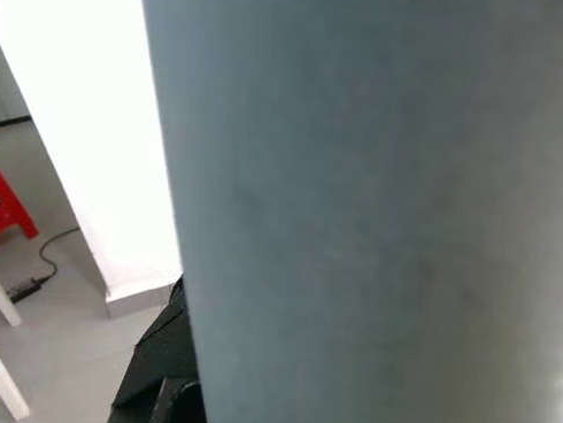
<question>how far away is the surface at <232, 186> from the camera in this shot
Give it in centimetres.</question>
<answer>5.1cm</answer>
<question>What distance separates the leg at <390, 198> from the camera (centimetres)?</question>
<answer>4.5cm</answer>
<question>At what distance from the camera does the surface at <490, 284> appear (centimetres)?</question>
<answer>4.8cm</answer>
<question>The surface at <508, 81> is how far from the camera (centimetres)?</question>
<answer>4.0cm</answer>
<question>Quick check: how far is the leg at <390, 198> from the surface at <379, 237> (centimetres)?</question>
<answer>0.4cm</answer>
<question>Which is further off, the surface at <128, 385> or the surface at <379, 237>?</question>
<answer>the surface at <128, 385></answer>
